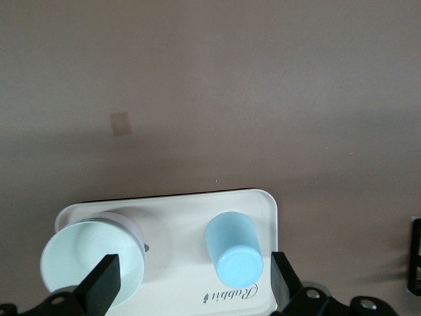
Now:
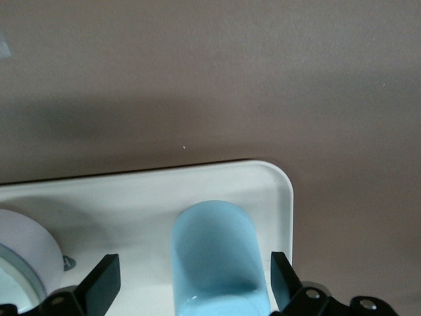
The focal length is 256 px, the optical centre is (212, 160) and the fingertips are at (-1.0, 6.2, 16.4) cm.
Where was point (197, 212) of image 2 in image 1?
[222, 217]
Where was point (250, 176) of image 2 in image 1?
[252, 198]
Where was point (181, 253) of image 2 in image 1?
[216, 237]
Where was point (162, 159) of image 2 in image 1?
[203, 187]
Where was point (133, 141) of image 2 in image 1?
[189, 177]
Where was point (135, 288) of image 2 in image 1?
[183, 265]
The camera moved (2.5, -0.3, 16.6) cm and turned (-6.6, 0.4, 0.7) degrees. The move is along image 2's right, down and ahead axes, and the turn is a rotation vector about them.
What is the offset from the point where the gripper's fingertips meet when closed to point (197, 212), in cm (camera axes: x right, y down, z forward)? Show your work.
Same point in image 1: (222, 217)
Lens distortion: small
Corrected for the turn = (222, 217) rotated by (6.6, -0.4, -0.7) degrees = (221, 187)
Shift in y = 187 - 212 = -25 px
Pixels from centre = 187 - 160 = 27 px
Depth = (focal length * move down - pixels from centre * move ahead) / shift = (256 * (-0.3) - 27 * 16.6) / (-25) = (-76.8 - 448.2) / (-25) = -525 / (-25) = 21.0 cm
Right of the camera = (x - centre x) * depth / focal length = (197 - 212) * 21.0 / 256 = -1.2 cm
Down from the camera = (y - centre y) * depth / focal length = (212 - 160) * 21.0 / 256 = 4.3 cm
From the fingertips = (right, down, depth) - fingertips = (-1.2, 4.3, 21.0) - (-1.0, 6.2, 16.4) = (-0.2, -1.9, 4.6) cm
Would the fingertips close on that exact spot? no
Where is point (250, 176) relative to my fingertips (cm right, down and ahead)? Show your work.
Same point in image 1: (252, 198)
Lens distortion: small
Corrected for the turn = (252, 198) rotated by (6.6, -0.4, -0.7) degrees = (250, 168)
Shift in y = 168 - 176 = -8 px, too small to triangulate
Depth ≈ 21.3 cm
Right of the camera = (x - centre x) * depth / focal length = (250 - 212) * 21.3 / 256 = 3.2 cm
Down from the camera = (y - centre y) * depth / focal length = (176 - 160) * 21.3 / 256 = 1.3 cm
From the fingertips = (right, down, depth) - fingertips = (3.2, 1.3, 21.3) - (-1.0, 6.2, 16.4) = (4.2, -4.9, 4.9) cm
Would the fingertips close on that exact spot? no
